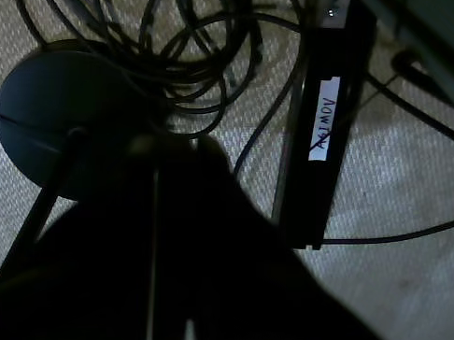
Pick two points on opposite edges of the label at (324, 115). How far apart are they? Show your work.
Physical span ~ 11.8 cm
Edge pixels: (316, 160), (331, 77)
Apparent span = sqrt((331 - 316)**2 + (160 - 77)**2) = 84 px
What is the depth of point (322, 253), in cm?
88.0
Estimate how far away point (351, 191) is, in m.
0.804
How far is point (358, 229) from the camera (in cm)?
84.5
